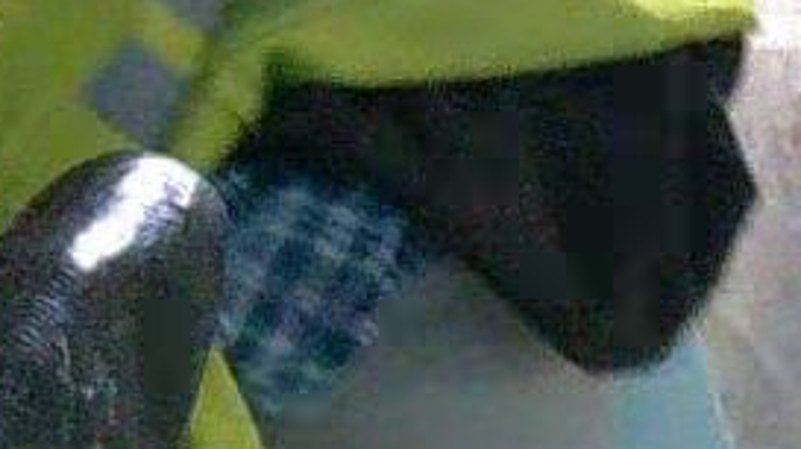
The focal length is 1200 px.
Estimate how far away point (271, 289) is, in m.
0.307
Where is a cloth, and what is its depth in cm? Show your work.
Pixel: (321, 247)
Opposite edges: (319, 176), (328, 396)
Size in pixels = √((328 − 319)² + (396 − 176)²) = 220 px
Actual size ≈ 5.9 cm
Distance from the camera = focal length × actual size / size in pixels = 1200 × 5.9 / 220 = 32.2 cm
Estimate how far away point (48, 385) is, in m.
0.067
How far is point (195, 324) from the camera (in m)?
0.095
